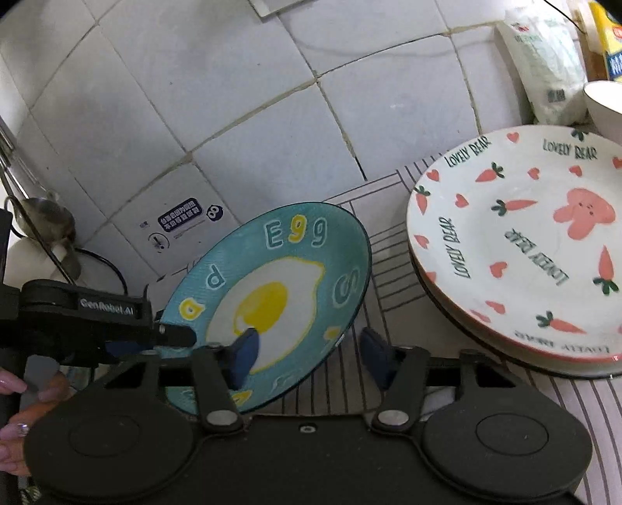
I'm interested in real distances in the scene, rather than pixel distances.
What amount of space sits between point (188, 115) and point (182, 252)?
6.84 inches

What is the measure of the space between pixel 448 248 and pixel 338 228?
0.223 feet

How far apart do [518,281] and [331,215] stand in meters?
0.121

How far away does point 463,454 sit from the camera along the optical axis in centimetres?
4.1

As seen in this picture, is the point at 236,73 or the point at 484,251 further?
the point at 236,73

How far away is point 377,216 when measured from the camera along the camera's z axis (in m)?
0.221

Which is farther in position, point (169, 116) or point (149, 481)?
point (169, 116)

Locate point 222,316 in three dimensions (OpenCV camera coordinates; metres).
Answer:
(-0.068, 0.038, 0.220)

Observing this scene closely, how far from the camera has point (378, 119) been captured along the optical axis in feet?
0.842

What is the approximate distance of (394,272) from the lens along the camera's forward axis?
173mm

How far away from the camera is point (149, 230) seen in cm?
32.5

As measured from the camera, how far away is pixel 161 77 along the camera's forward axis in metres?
0.215

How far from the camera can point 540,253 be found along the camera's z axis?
12.3cm

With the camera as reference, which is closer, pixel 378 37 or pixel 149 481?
pixel 149 481

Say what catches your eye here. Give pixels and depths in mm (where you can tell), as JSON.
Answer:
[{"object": "white bag", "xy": [544, 57]}, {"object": "tiled wall", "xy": [233, 96], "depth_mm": 238}, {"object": "white bowl", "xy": [605, 105]}]

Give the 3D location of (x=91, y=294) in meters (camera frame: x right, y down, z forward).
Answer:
(-0.129, 0.016, 0.135)

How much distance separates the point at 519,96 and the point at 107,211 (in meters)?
0.524

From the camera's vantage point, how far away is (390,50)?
211mm
